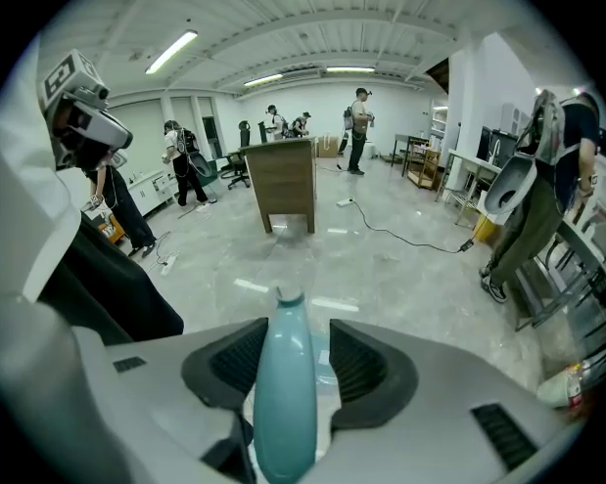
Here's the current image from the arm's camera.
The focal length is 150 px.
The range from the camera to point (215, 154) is three hundred eighty-nine centimetres.
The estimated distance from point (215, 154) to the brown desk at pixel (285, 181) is four hundred fifty-four centimetres.
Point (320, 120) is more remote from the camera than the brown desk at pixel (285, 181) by two hundred ninety-four centimetres.
